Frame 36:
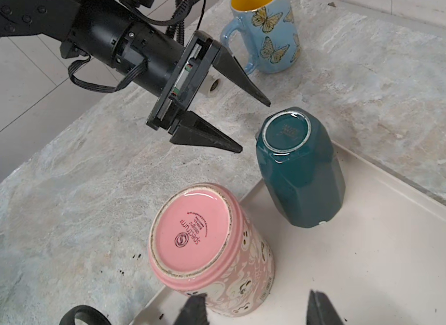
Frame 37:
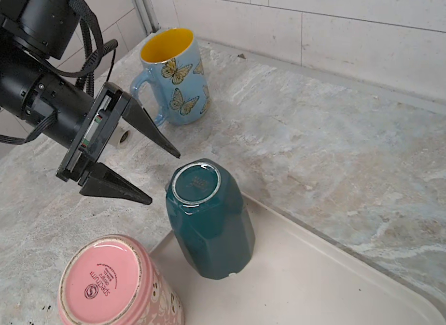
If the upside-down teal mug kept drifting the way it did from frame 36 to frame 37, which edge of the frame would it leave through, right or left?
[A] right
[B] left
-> [B]
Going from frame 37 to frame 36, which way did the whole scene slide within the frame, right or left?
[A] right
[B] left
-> [A]
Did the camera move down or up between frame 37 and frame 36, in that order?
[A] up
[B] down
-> [B]
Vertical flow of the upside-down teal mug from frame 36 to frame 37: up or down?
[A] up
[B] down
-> [B]
